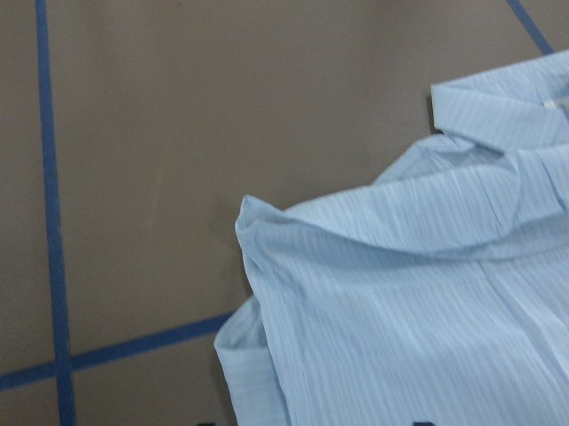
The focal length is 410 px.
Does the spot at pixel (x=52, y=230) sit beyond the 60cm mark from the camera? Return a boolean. False
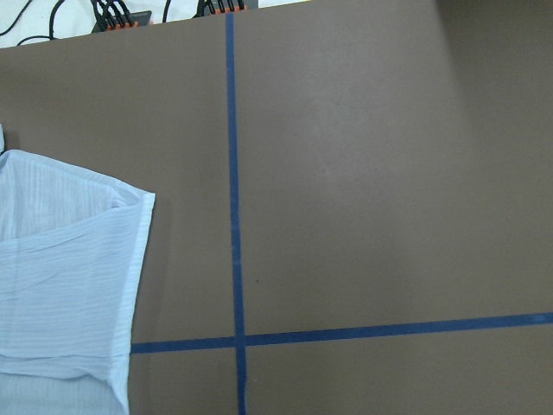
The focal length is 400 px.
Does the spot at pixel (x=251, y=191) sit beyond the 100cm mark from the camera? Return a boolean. False
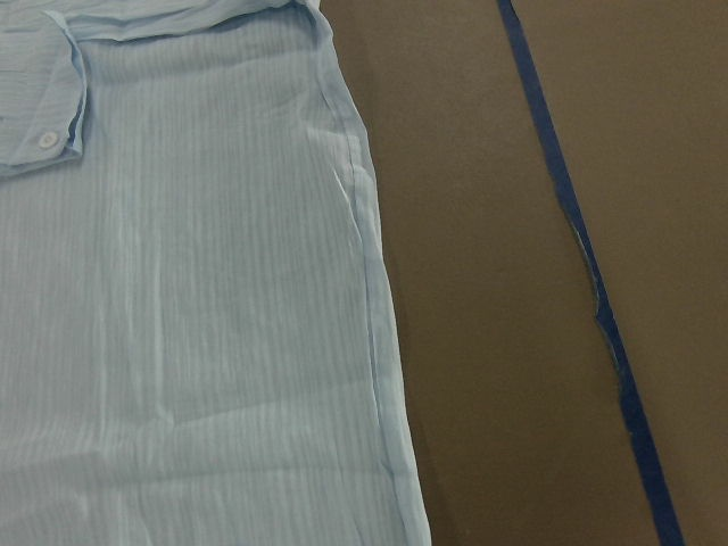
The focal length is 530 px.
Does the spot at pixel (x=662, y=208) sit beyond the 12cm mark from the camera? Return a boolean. True
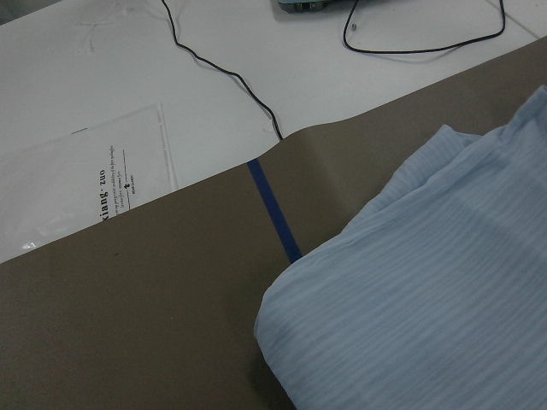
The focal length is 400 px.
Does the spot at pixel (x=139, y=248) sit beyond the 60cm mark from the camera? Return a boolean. False
